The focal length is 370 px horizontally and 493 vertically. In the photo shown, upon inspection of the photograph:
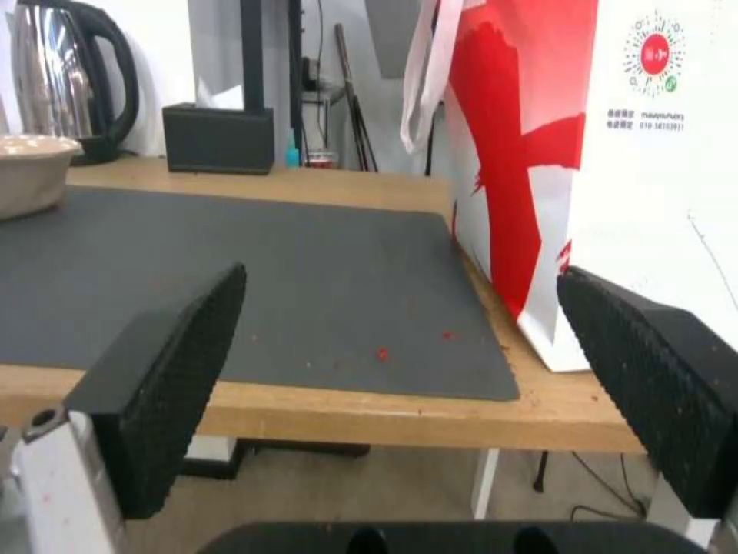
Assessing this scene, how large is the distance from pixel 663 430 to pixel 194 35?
0.961 metres

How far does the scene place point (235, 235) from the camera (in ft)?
1.681

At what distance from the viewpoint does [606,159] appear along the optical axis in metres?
0.282

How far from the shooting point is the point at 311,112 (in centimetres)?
190.2

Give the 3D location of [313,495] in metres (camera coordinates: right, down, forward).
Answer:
(-0.189, 0.517, 1.195)

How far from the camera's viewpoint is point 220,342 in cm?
10.3

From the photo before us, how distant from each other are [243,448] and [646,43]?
4.364 ft

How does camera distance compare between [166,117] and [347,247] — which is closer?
[347,247]

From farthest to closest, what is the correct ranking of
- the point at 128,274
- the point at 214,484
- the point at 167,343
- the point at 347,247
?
1. the point at 214,484
2. the point at 347,247
3. the point at 128,274
4. the point at 167,343

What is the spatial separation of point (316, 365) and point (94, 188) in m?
0.567

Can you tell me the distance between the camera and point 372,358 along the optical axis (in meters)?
0.320

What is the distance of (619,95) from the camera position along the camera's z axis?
27.4 centimetres

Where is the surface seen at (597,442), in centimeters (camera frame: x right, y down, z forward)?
(16.5, 9.1, 27.8)

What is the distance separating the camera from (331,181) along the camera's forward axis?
797mm

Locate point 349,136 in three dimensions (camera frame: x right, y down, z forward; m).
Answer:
(-0.175, -0.793, 2.823)

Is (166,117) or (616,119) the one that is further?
(166,117)

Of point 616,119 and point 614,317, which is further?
point 616,119

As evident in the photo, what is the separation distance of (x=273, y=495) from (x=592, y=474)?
44.06 inches

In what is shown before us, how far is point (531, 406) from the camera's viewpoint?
11.18 inches

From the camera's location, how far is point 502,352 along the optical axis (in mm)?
335

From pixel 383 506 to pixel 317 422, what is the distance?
1035 millimetres

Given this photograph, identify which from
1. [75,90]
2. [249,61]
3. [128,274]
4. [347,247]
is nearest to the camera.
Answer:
[128,274]

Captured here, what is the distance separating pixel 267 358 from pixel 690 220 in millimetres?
341
